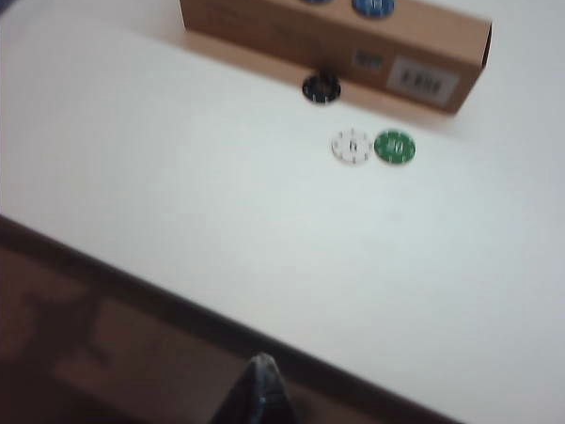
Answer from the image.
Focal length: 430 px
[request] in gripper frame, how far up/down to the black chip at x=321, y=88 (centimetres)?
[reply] 4.9 cm down.
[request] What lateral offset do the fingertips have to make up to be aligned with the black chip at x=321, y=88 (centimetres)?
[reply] 2.2 cm right.
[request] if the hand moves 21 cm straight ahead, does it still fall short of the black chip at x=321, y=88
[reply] yes
